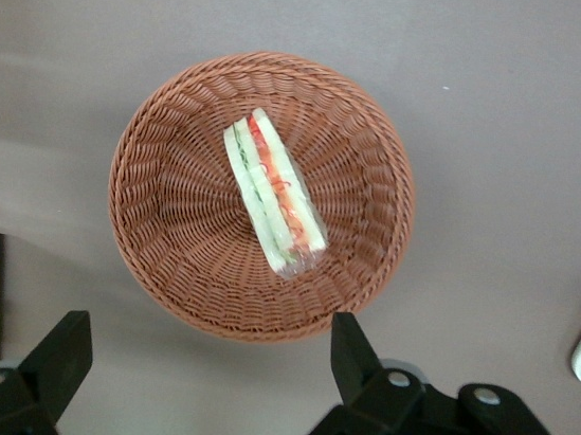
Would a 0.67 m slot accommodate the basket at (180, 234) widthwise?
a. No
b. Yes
b
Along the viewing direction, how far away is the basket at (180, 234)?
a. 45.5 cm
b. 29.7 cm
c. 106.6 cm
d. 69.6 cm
a
